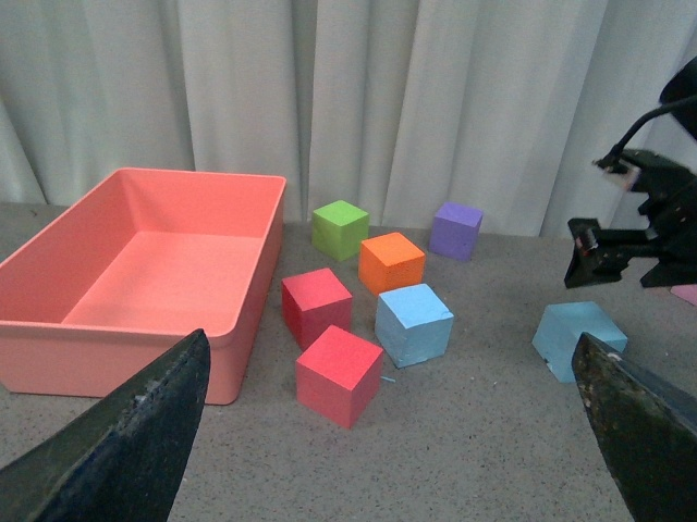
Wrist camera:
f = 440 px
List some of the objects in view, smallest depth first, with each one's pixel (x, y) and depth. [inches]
- pink object: [338, 375], 14.9 in
- light blue cube: [413, 326], 17.2 in
- pink object: [313, 301], 18.1 in
- light blue cube: [558, 334], 18.3 in
- orange cube: [390, 261], 21.0 in
- green cube: [340, 227], 23.9 in
- pink plastic bin: [146, 259], 24.0 in
- purple cube: [455, 226], 25.0 in
- white curtain: [396, 110], 25.5 in

